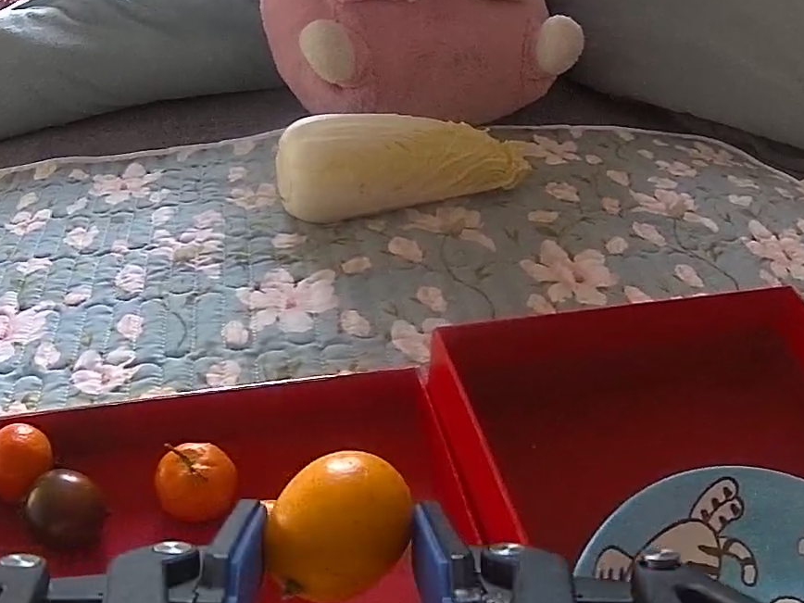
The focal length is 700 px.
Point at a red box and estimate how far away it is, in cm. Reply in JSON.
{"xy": [559, 411], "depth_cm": 36.9}
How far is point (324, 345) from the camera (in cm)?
42.6
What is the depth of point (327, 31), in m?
0.577
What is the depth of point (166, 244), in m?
0.521
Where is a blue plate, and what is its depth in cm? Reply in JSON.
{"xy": [764, 533], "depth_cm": 29.1}
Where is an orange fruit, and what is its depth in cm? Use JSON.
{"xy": [337, 533], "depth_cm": 14.1}
